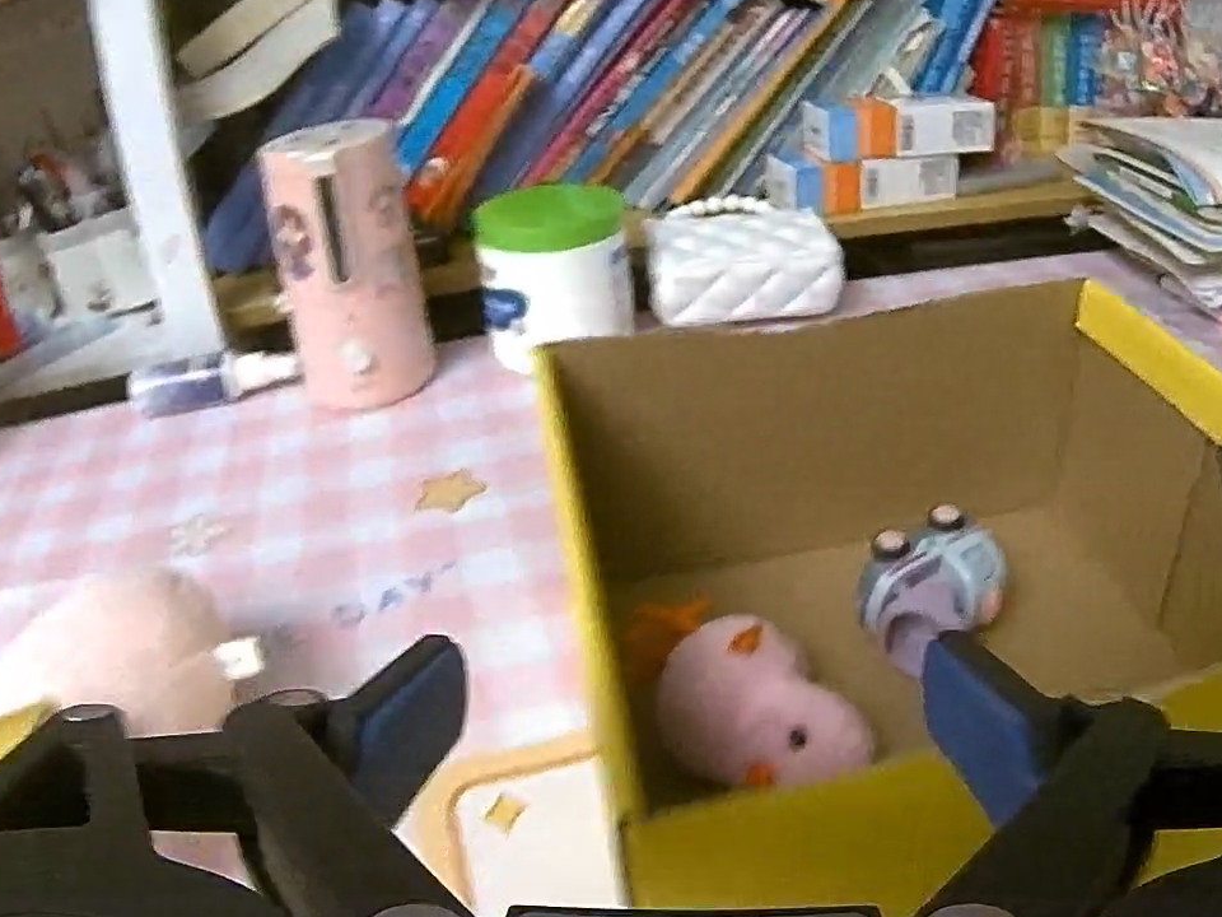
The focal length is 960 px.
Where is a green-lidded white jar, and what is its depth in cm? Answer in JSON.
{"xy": [549, 245], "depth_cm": 54.1}
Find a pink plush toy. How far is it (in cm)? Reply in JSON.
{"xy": [740, 706], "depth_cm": 29.6}
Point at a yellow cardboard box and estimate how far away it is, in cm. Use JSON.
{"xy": [732, 469], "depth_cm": 39.5}
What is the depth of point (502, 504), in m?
0.474
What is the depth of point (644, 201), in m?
0.735
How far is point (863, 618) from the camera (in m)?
0.362
